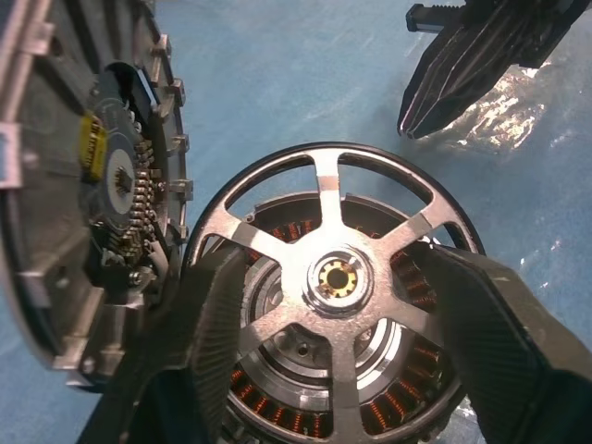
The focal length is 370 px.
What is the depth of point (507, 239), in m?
0.15
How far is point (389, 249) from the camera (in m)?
0.10
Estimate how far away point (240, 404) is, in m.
0.09
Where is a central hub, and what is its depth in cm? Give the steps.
Pixel: (338, 277)
Edge pixels: (335, 316), (343, 247)
Size in the image = sqrt((343 - 335)^2 + (316 - 247)^2) = 69 px
Physical size ≈ 1.8 cm
Distance from the camera = focal length * physical size / size in the image = 370 * 1.8 / 69 = 9.7 cm
